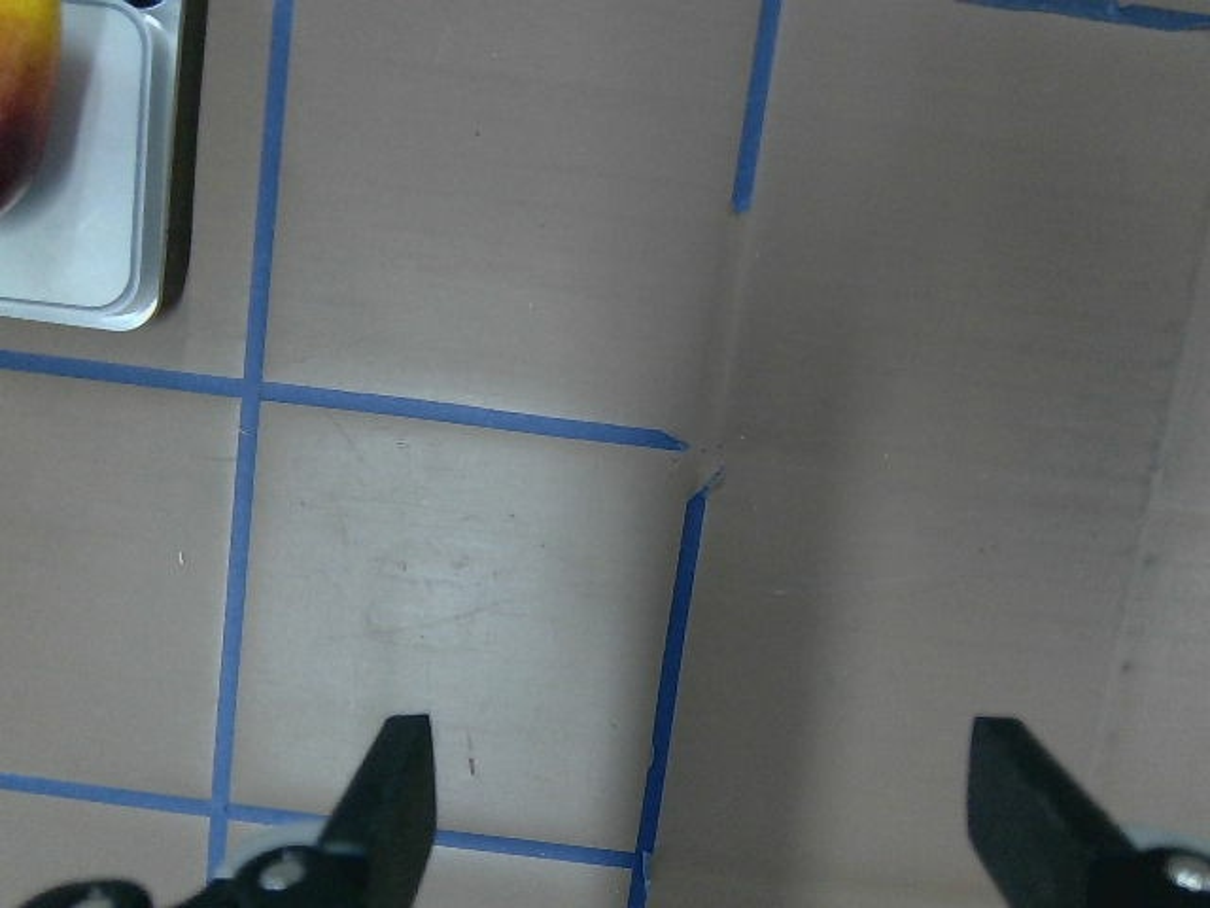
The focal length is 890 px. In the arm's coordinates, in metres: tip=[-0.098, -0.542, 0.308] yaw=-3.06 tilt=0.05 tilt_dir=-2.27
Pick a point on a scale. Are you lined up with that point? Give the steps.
Scale: pixel (95, 210)
Spot straight below the gripper: (635, 426)
Offset right in the image ≈ -0.257 m
Offset up in the image ≈ 0.113 m
Image right, in the arm's axes = (cos(yaw), sin(yaw)) = (cos(-3.06), sin(-3.06)) = (-0.997, -0.082)
Image up, in the arm's axes = (-sin(yaw), cos(yaw)) = (0.082, -0.997)
Move = offset right × image right + offset up × image up = -0.257 × (-0.997, -0.082) + 0.113 × (0.082, -0.997) = (0.265, -0.092) m
Goal = tip + move = (-0.098, -0.542) + (0.265, -0.092) = (0.167, -0.634) m
Distance to move = √(0.265² + (-0.092)²) = 0.281 m
Lined up (within 0.02 m)? 0.281 ≥ 0.02, so no
